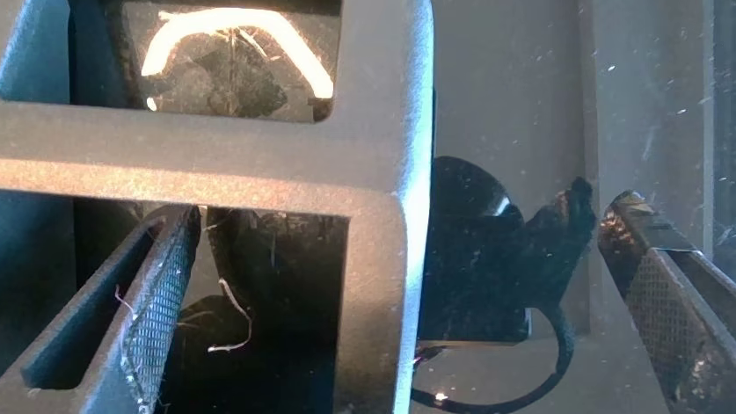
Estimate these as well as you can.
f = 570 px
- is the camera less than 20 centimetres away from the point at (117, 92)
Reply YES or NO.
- YES
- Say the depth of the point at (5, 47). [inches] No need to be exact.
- 4 inches
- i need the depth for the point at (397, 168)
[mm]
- 97 millimetres
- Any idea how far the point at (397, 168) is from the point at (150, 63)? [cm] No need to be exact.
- 6 centimetres
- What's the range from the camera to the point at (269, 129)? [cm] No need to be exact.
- 10 centimetres
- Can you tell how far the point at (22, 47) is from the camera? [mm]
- 108 millimetres
